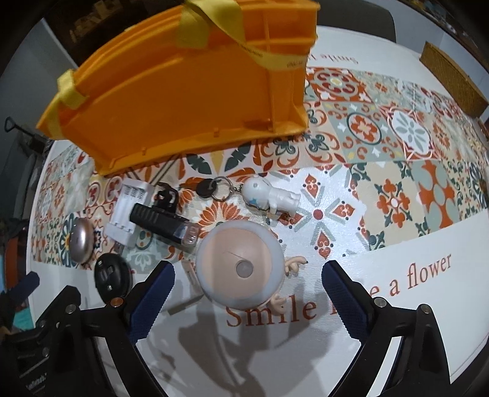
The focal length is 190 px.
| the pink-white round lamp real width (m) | 0.069 |
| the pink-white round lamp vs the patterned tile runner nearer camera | pink-white round lamp |
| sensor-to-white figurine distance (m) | 0.154 |
